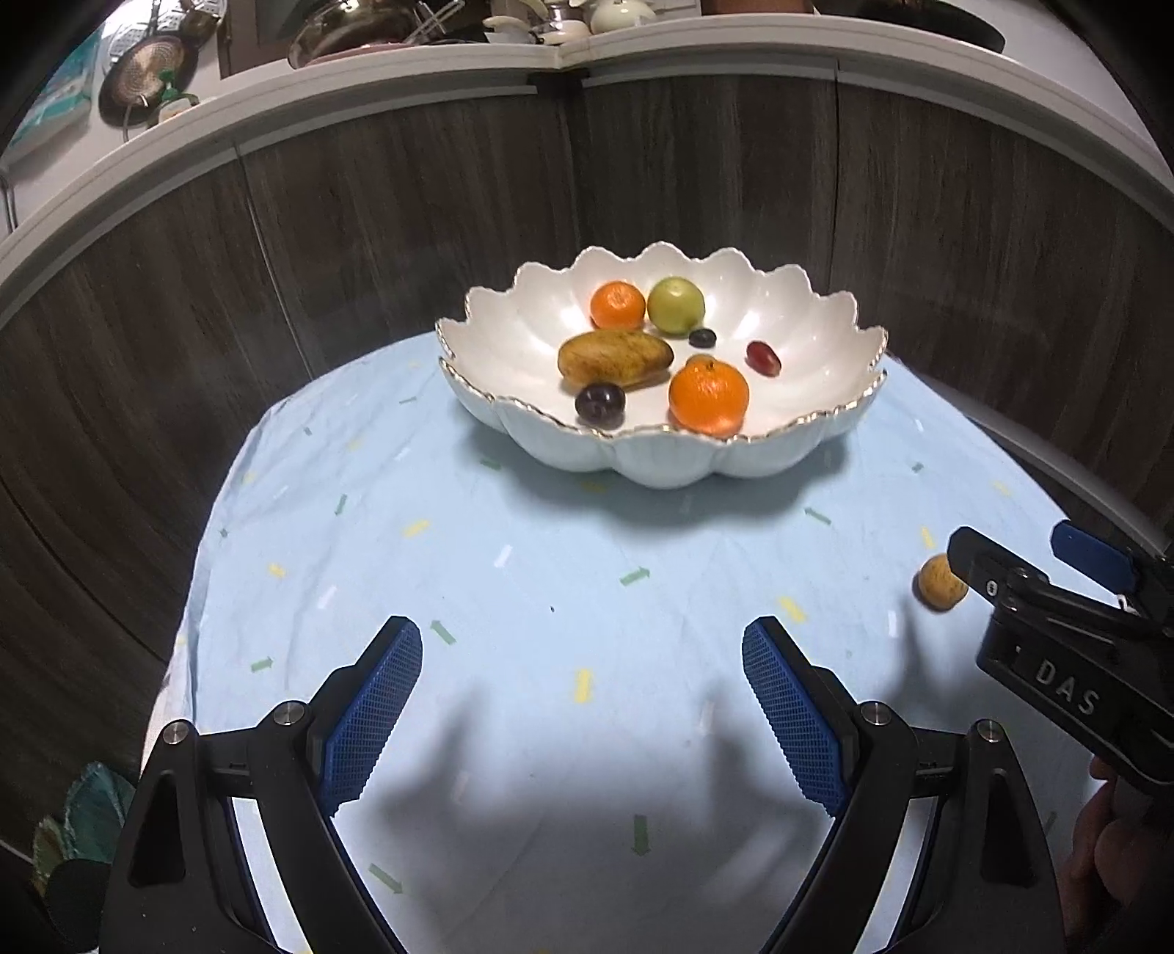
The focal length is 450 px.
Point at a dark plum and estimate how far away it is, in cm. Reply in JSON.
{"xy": [599, 404], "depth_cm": 25.8}
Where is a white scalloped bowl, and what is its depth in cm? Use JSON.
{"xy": [807, 439], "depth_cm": 17.5}
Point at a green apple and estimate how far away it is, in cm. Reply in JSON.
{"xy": [676, 304], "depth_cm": 32.6}
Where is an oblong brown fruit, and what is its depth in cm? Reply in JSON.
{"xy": [614, 358], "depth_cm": 27.5}
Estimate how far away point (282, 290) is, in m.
0.359
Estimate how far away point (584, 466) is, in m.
0.213
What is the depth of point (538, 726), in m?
0.156
